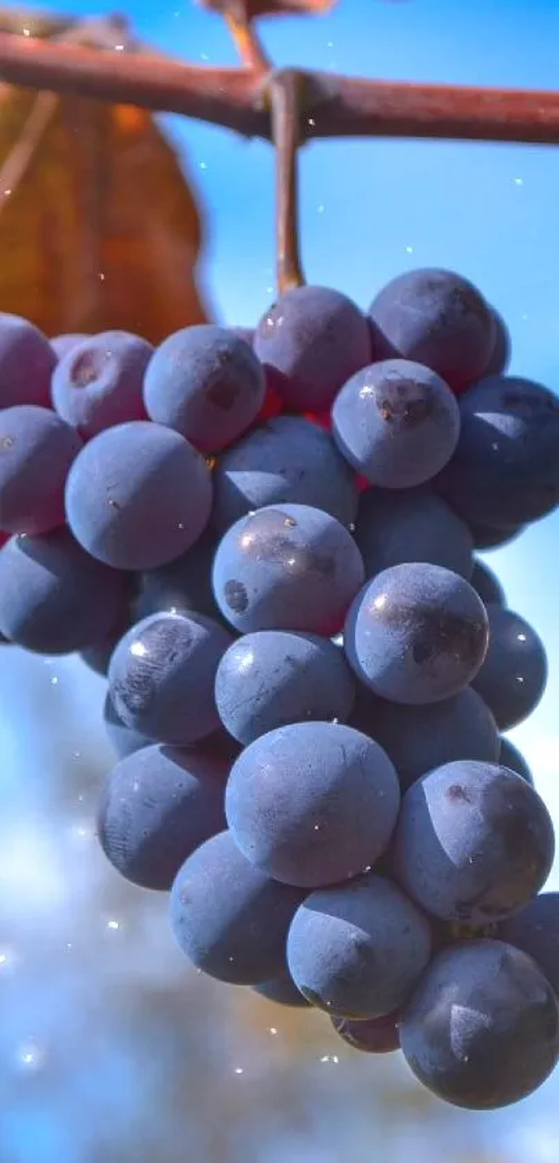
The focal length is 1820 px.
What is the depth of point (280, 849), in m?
0.17
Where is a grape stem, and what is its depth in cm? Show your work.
Pixel: (287, 172)
Edge pixels: (285, 70), (287, 289)
Size in pixels = sqrt((287 - 285)^2 + (289 - 70)^2) = 219 px
Real size ≈ 2.6 cm
Distance from the camera = focal length * real size / size in pixels = 1820 * 2.6 / 219 = 21.6 cm
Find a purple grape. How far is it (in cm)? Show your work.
Pixel: (312, 803)
Edge pixels: (226, 814), (398, 792)
Size in pixels = sqrt((398 - 226)^2 + (814 - 792)^2) = 173 px
Real size ≈ 1.6 cm
Distance from the camera = focal length * real size / size in pixels = 1820 * 1.6 / 173 = 16.8 cm
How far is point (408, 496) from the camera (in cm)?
19.4
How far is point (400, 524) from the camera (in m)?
0.19
